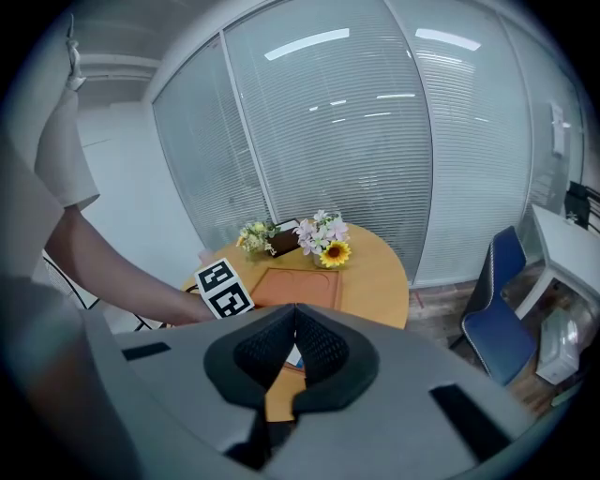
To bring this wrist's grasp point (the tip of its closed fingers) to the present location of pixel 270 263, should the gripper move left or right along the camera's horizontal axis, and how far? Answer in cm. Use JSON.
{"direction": "left", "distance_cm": 12.2}

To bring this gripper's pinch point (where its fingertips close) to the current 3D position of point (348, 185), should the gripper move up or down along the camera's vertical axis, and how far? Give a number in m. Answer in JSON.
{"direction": "up", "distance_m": 0.370}

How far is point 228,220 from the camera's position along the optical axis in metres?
1.237

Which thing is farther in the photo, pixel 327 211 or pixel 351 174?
pixel 327 211

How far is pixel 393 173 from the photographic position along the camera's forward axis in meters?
0.703

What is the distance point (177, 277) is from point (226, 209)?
1069mm

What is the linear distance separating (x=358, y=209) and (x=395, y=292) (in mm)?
635

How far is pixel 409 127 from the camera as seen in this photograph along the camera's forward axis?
543mm

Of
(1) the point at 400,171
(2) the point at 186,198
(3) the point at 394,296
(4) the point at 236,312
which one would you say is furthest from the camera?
(2) the point at 186,198

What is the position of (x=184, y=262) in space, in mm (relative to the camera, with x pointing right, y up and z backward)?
(-1370, -313, -1401)

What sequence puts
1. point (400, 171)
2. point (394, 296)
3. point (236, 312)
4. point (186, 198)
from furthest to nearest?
point (186, 198)
point (400, 171)
point (394, 296)
point (236, 312)

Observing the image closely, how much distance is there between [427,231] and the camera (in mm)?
779

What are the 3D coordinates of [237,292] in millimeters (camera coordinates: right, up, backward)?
(-100, -91, -210)

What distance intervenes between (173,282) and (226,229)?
3.157 feet

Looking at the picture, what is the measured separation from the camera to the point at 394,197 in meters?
0.767

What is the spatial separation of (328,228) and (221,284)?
1.156 feet

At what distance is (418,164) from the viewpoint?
0.624 meters

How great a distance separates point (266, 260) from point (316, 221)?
0.304m

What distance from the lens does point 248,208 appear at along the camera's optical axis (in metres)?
1.102

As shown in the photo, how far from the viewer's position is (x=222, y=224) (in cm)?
128.7

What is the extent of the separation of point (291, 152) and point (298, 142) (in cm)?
7.4

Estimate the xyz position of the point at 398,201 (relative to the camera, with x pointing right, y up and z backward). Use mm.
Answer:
(621, 223, -768)

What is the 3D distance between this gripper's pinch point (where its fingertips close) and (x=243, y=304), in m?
0.152

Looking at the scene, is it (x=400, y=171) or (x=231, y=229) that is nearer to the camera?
(x=400, y=171)

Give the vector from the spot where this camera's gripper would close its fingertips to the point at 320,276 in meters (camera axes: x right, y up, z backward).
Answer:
(0.066, -0.060, -0.287)

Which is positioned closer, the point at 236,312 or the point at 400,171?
the point at 236,312

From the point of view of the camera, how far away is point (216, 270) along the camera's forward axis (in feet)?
0.731
